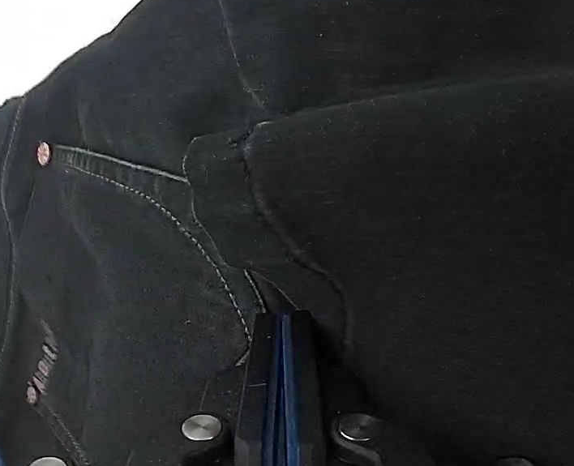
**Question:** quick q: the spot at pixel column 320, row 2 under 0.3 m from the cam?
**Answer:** yep

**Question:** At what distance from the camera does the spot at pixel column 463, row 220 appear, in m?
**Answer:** about 0.093 m

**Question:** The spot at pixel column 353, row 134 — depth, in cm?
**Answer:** about 10.4 cm

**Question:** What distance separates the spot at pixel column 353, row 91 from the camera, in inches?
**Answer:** about 4.7 in

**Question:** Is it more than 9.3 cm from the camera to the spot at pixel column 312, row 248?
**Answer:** yep

